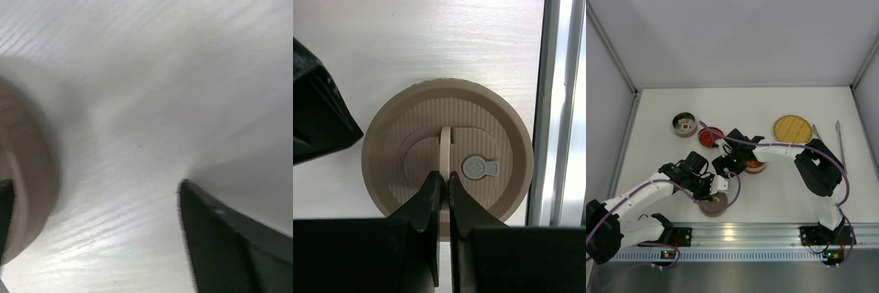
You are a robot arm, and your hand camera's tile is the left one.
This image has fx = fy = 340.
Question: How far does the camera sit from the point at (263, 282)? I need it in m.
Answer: The point at (263, 282) sits about 0.076m away.

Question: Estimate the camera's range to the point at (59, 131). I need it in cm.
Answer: 17.3cm from the camera.

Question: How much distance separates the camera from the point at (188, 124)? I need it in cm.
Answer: Estimated at 14.4cm.

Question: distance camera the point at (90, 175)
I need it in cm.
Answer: Roughly 17.6cm from the viewpoint.

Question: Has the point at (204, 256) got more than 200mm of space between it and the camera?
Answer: nope

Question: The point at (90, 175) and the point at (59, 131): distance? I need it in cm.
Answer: 2.9cm

